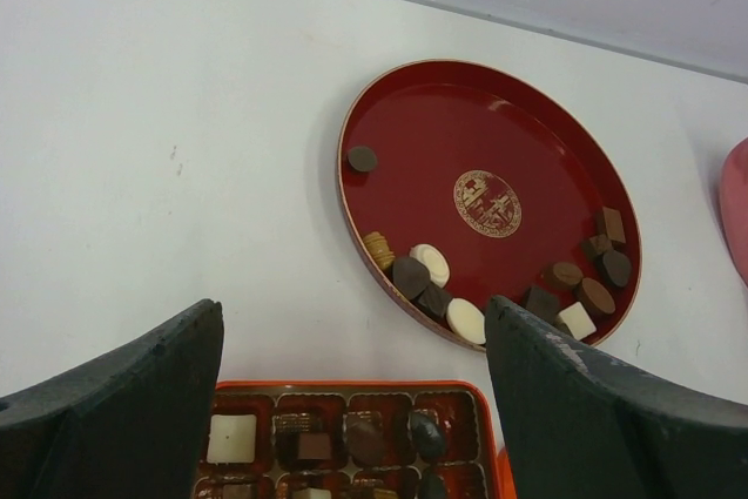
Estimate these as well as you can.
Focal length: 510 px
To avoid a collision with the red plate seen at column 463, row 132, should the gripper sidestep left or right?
left
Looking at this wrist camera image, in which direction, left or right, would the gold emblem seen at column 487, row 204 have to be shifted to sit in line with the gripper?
left
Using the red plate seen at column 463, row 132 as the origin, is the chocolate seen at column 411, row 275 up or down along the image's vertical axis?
down
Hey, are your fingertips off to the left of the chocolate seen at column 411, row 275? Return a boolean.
true
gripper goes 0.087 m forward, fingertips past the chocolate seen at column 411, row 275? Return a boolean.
false
